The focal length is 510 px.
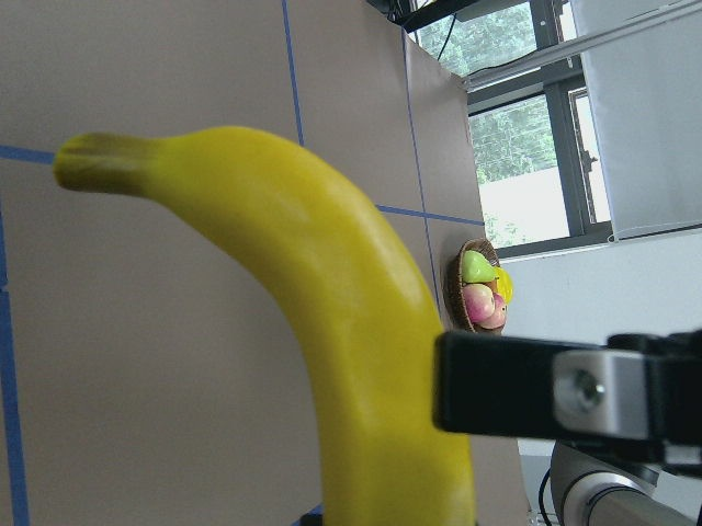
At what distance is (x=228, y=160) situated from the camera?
0.487ft

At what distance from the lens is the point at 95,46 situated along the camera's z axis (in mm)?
456

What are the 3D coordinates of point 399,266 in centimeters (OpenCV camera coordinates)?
(1.4, 0.0, 14.7)

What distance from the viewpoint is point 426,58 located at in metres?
1.169

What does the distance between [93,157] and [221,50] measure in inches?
19.14

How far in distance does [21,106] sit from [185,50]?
0.669ft

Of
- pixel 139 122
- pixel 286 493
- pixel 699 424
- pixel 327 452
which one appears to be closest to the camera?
pixel 699 424

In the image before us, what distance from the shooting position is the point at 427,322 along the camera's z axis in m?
0.143

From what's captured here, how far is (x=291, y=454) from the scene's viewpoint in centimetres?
59.9

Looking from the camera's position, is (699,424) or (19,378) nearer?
(699,424)

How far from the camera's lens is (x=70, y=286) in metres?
0.407

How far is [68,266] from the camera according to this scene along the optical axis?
0.407 m

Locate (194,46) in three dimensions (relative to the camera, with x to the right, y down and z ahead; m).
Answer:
(-0.172, -0.241, 0.560)

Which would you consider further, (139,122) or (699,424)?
(139,122)

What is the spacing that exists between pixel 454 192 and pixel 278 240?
1115mm

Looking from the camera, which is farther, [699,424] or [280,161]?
[280,161]

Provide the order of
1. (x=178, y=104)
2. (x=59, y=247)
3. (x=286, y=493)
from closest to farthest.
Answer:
(x=59, y=247) → (x=178, y=104) → (x=286, y=493)

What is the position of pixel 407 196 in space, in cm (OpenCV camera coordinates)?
(10.9, -13.2, 98.0)

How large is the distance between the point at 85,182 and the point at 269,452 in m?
0.464

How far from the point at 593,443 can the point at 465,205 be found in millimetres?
1206

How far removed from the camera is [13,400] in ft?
1.182

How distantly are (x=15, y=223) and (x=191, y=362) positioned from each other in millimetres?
197

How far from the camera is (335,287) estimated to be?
139 millimetres
